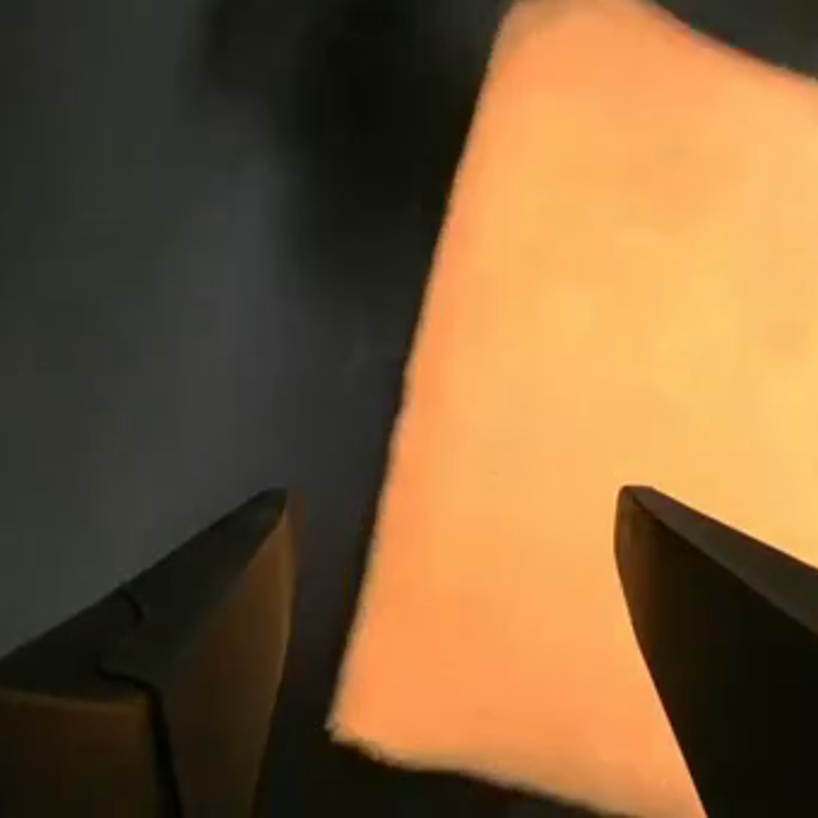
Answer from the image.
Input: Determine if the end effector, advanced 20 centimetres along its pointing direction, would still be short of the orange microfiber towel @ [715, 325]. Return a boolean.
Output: False
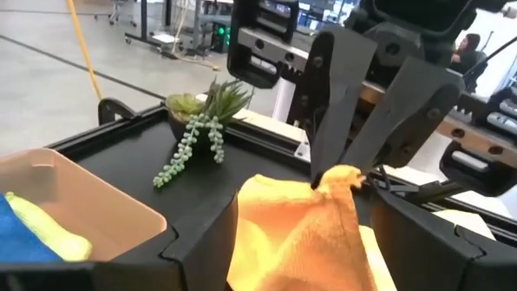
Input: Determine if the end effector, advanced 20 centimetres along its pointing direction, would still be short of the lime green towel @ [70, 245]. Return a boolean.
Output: False
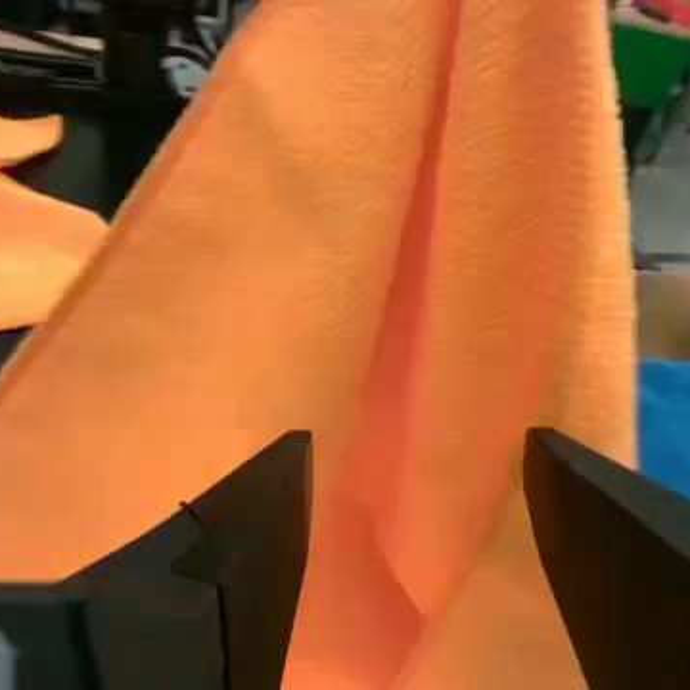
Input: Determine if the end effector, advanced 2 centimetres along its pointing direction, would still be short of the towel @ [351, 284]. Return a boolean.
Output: True
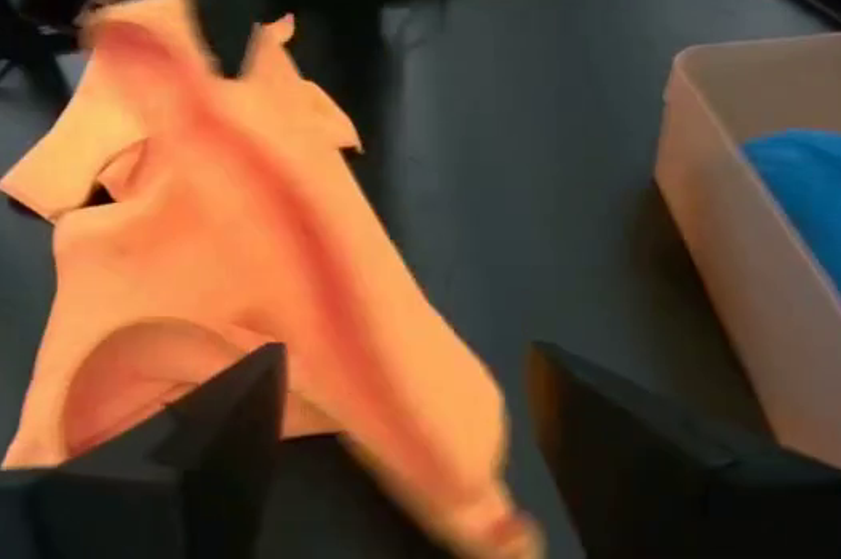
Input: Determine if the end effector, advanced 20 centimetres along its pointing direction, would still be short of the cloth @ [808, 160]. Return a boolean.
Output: False
